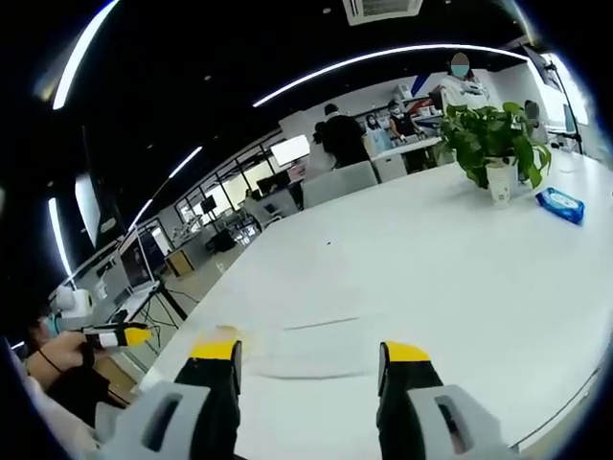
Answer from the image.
Which one's further back, the surface at (209, 205) or the surface at (147, 288)?

The surface at (209, 205)

closest to cam between the surface at (279, 201) and the surface at (469, 323)?

The surface at (469, 323)

Could you figure out which of the surface at (234, 160) and the surface at (367, 237) is farther away?

The surface at (234, 160)

Give me the depth of the surface at (384, 274). [inches]

15.0 inches

